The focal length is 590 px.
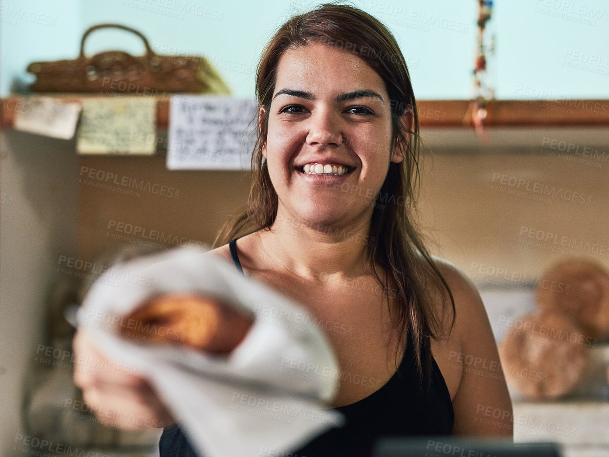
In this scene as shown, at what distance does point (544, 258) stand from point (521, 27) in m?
0.55

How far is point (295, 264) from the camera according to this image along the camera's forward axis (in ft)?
2.78

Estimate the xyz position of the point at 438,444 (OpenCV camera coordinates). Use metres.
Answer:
(0.10, 0.16, 0.43)

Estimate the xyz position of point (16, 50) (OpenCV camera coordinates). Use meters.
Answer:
(-0.56, -0.34, 1.18)

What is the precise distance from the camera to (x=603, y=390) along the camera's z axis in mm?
1291

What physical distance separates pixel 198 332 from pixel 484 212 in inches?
47.6

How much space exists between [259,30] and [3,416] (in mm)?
1027

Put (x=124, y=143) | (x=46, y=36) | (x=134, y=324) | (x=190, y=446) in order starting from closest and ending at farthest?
(x=134, y=324), (x=190, y=446), (x=124, y=143), (x=46, y=36)

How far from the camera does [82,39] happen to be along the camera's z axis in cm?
121

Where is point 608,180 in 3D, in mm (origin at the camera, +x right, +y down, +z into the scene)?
(718, -114, 1381)

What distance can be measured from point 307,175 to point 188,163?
0.44 meters

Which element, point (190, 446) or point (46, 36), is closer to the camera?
point (190, 446)

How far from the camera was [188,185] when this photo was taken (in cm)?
148

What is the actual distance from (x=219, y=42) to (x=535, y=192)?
86 cm

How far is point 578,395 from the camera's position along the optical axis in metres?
1.29

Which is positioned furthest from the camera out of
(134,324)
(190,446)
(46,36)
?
(46,36)

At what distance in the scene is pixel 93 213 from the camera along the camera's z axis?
149 centimetres

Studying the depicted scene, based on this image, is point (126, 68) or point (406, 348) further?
point (126, 68)

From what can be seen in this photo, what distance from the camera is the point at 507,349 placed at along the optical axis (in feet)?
4.20

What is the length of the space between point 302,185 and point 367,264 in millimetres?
201

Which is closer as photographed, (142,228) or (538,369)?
(538,369)

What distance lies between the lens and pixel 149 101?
44.0 inches

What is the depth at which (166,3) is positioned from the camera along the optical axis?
149 centimetres
